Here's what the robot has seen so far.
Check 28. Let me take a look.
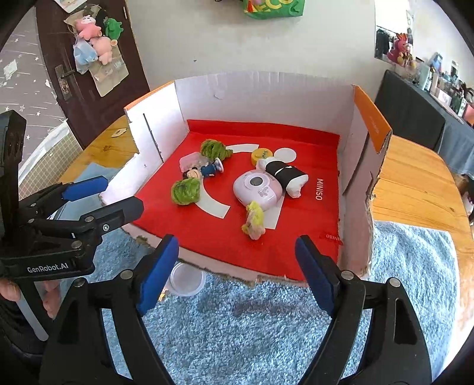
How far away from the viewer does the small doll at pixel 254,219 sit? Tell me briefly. Somewhere near 16.0 centimetres.
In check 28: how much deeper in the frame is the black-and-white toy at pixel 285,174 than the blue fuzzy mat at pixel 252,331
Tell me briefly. 7.6 centimetres farther.
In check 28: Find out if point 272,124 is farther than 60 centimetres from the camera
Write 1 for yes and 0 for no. 0
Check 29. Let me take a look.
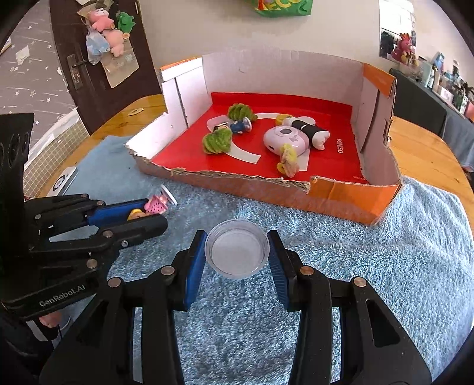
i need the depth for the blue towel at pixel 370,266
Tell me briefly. Maybe 10.6 centimetres.
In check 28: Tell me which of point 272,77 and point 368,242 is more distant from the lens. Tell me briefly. Point 272,77 sits farther back.
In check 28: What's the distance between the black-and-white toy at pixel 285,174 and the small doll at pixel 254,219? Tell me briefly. approx 6.6 centimetres
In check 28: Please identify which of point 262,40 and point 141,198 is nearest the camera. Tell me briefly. Point 141,198, it seems.
